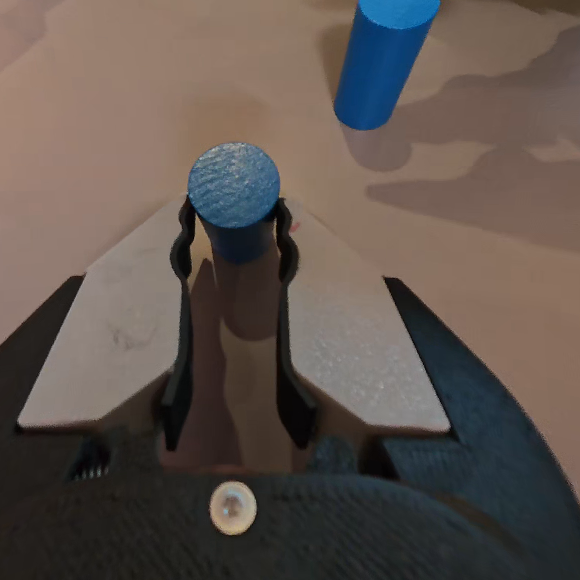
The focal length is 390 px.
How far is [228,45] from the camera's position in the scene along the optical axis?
205 mm

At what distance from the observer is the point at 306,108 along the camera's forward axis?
0.648ft

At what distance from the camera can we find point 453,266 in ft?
0.60

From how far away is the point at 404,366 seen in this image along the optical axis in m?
0.08

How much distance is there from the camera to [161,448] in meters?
0.15

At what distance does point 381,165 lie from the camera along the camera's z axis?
192 mm

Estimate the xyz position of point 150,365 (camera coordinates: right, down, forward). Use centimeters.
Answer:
(-2.6, 1.4, 7.2)

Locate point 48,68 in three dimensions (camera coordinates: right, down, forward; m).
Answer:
(-0.141, -0.129, 0.196)

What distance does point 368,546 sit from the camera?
5.3cm

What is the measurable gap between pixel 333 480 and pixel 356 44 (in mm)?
159

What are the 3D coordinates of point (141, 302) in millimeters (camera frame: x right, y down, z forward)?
(-33, 2, 84)

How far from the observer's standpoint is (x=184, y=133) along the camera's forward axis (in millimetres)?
191

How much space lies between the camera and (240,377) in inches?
6.53
